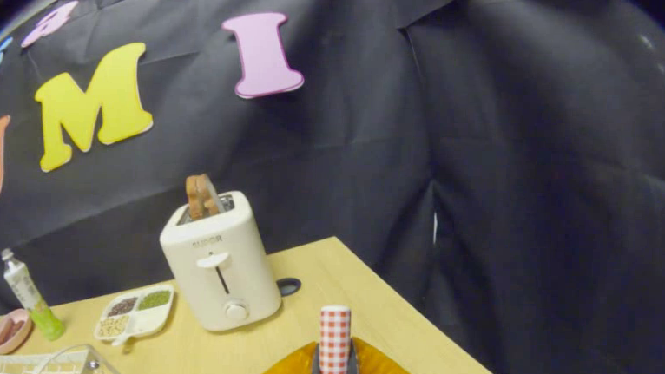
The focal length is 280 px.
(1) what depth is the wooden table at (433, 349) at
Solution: Its depth is about 245 mm.
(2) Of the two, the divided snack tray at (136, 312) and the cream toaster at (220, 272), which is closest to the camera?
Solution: The cream toaster, it seems.
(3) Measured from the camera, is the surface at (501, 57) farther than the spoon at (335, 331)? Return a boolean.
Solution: True
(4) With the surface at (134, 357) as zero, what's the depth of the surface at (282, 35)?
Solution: 349 mm farther.
